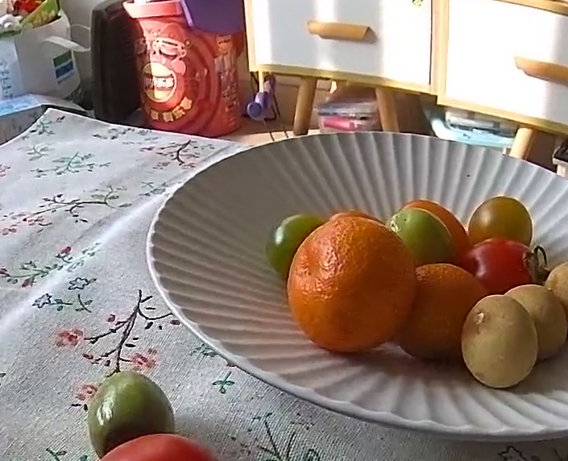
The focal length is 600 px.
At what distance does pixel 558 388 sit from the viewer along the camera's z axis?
0.166m

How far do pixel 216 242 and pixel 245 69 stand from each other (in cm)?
127.6

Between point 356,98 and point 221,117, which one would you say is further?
point 221,117

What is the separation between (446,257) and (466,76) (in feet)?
3.000

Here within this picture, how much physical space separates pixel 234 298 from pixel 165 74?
1.216m

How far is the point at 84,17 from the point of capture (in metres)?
1.630

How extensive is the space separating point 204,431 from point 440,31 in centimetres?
98.3

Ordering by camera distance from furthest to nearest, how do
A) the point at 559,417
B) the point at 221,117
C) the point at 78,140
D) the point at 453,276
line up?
the point at 221,117 → the point at 78,140 → the point at 453,276 → the point at 559,417

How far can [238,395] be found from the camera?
0.193 metres

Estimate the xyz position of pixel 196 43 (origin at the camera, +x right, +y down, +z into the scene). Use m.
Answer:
(-0.176, -0.425, 1.295)

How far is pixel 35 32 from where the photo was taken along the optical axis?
1.408 m

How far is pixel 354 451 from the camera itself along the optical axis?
17.2cm

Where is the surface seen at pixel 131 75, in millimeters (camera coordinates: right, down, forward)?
(-346, -383, 1385)

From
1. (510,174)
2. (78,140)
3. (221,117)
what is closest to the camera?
(510,174)

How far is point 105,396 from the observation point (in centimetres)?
16.9

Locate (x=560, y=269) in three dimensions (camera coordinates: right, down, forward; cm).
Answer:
(9.8, 0.9, 19.6)

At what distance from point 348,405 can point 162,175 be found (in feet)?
0.856

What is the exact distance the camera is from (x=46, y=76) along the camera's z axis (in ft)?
4.839

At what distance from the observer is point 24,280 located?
26.4cm

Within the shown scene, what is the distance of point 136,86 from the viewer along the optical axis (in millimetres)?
1411

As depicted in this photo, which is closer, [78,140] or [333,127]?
[78,140]

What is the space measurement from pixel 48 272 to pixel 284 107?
1076 mm
